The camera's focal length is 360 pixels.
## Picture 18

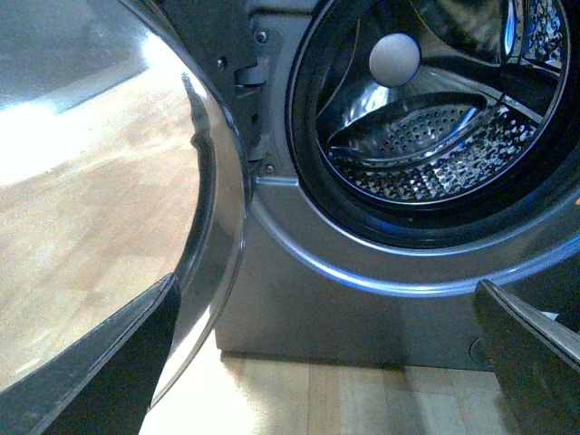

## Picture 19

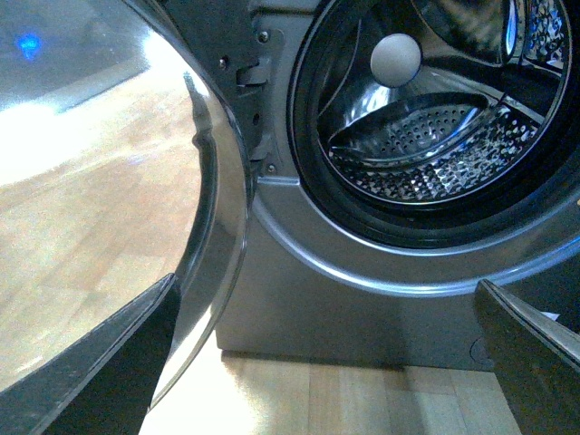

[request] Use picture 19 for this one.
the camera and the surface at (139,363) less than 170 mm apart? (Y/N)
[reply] Y
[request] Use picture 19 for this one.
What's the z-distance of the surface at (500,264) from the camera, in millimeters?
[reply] 510 mm
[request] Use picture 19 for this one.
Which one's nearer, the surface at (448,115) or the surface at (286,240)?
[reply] The surface at (286,240)
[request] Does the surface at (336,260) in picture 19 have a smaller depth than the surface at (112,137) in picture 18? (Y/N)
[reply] N
